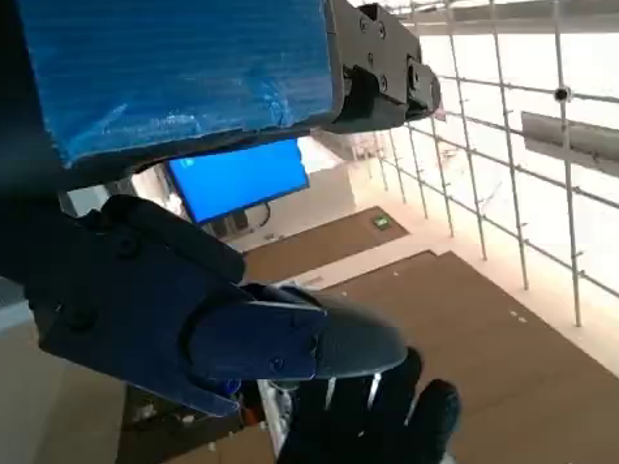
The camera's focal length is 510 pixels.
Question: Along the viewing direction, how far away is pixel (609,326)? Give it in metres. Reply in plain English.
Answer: Depth: 2.90 m.

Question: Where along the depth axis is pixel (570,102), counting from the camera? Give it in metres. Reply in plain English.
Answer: The depth is 2.77 m.

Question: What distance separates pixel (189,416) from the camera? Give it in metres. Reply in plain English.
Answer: Pixel (189,416) sits about 2.87 m away.

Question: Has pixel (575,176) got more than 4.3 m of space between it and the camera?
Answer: no

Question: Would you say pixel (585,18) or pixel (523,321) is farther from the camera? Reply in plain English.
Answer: Pixel (523,321) is further.

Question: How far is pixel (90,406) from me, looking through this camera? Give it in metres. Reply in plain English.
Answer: 2.66 m.

